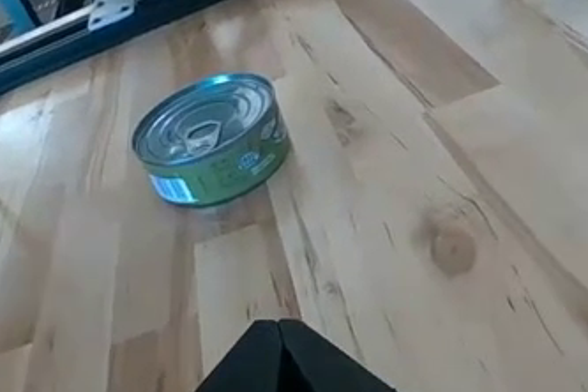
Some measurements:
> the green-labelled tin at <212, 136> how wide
approximately 3.0 in
